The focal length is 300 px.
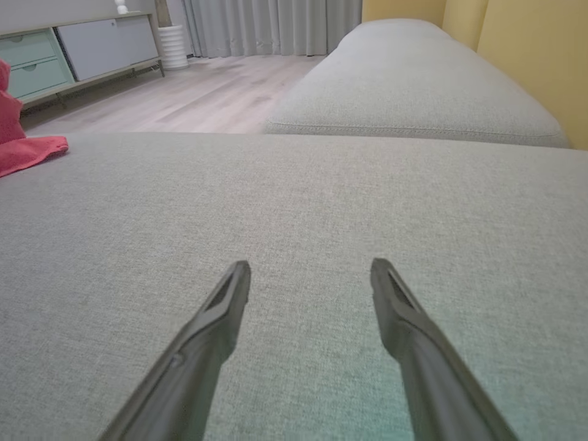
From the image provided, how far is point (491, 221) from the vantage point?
0.209 m

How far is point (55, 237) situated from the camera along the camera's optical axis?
0.233 metres

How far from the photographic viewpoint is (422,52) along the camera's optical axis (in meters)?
0.917

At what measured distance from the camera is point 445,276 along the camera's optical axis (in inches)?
6.74

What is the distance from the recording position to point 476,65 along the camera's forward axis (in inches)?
30.03

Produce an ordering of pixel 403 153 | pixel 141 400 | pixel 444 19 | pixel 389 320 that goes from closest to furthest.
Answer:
1. pixel 141 400
2. pixel 389 320
3. pixel 403 153
4. pixel 444 19

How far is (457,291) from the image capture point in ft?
0.532

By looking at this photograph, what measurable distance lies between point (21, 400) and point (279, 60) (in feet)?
11.305

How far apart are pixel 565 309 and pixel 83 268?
290mm

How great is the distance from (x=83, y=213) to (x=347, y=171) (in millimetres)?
228

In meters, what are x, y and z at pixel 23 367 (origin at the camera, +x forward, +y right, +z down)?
(0.152, -0.141, 0.076)

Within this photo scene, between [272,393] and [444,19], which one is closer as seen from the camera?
[272,393]

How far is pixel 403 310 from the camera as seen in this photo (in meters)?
0.080

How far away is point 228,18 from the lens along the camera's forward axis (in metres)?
3.401

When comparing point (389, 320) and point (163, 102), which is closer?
point (389, 320)

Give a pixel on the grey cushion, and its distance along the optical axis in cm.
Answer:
[305, 184], 26.2 cm

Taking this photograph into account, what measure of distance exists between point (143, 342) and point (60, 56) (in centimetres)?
246.0

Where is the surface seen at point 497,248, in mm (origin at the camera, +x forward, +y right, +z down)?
(186, 130, 18)
